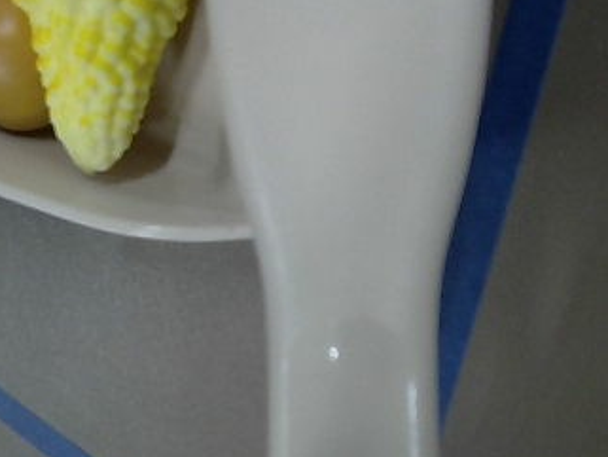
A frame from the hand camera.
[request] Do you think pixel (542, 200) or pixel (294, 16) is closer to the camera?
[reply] Pixel (294, 16).
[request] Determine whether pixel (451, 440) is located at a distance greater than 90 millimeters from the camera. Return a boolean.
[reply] True
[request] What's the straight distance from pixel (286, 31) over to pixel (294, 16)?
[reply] 2 millimeters.
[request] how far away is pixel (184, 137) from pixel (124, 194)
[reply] 20 millimeters.
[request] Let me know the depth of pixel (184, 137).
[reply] 196 millimeters.
